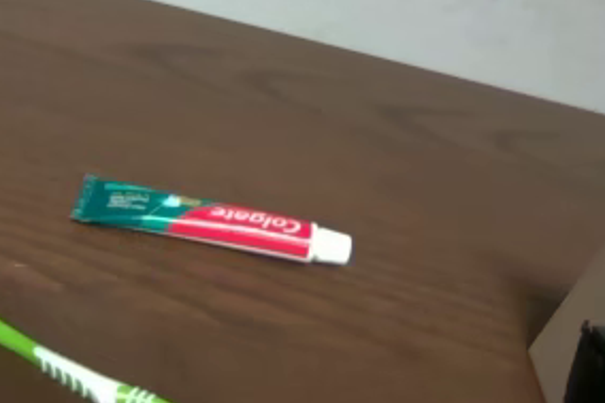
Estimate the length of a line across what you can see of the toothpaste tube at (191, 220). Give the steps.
True span ~ 14.6 cm
Opposite edges: (80, 197), (349, 253)
Span in pixels = sqrt((349 - 80)**2 + (253 - 197)**2) = 275 px
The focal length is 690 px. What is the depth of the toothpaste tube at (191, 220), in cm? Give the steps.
Depth = focal length * true span / span in pixels = 690 * 14.6 / 275 = 36.6 cm
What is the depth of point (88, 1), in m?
0.585
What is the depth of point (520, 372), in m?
0.346
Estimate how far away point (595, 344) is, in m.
0.089
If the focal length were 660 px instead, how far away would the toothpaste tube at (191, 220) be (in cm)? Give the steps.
Depth = focal length * true span / span in pixels = 660 * 14.6 / 275 = 35.0 cm
